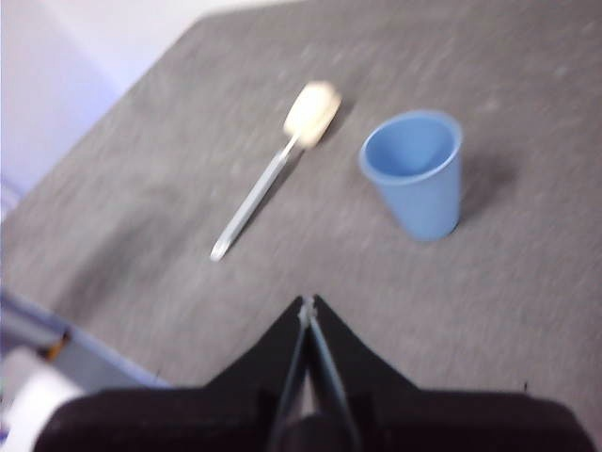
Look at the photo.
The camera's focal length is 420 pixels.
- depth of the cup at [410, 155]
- 40.6 centimeters.
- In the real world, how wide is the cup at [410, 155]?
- 8.0 centimeters.
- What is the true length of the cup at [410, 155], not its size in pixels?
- 11.7 centimeters.
